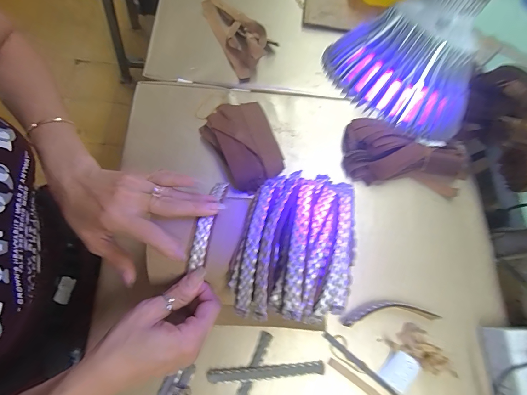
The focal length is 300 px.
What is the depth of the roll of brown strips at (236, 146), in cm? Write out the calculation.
Endpoints: (222, 104), (270, 178)
Actual size ≈ 12.9 cm
Apparent size = sqrt((270 - 222)^2 + (178 - 104)^2) = 88 px
Depth = focal length * actual size / apparent size = 300 * 12.9 / 88 = 44.0 cm
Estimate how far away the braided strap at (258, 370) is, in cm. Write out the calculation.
Endpoints: (206, 377), (324, 367)
Actual size ≈ 13.6 cm
Apparent size = sqrt((324 - 206)^2 + (377 - 367)^2) = 118 px
Depth = focal length * actual size / apparent size = 300 * 13.6 / 118 = 34.6 cm
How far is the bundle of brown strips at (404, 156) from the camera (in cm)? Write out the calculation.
Endpoints: (342, 147), (467, 167)
Actual size ≈ 18.4 cm
Apparent size = sqrt((467 - 342)^2 + (167 - 147)^2) = 127 px
Depth = focal length * actual size / apparent size = 300 * 18.4 / 127 = 43.5 cm
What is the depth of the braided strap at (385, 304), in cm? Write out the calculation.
Endpoints: (342, 324), (440, 315)
Actual size ≈ 12.5 cm
Apparent size = sqrt((440 - 342)^2 + (324 - 315)^2) = 98 px
Depth = focal length * actual size / apparent size = 300 * 12.5 / 98 = 38.3 cm
